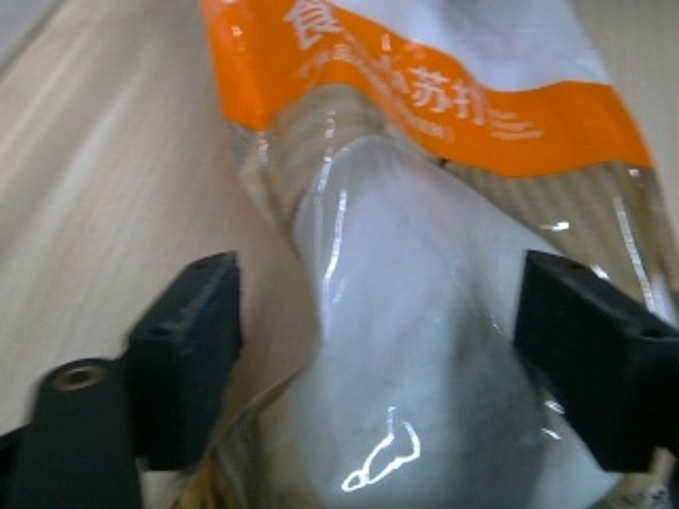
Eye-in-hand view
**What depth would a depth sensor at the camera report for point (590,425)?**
2.9 inches.

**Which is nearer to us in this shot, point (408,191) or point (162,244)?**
Point (408,191).

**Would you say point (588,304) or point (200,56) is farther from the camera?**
Point (200,56).

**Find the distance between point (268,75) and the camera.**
3.7 inches.

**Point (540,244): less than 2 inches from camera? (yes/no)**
No.

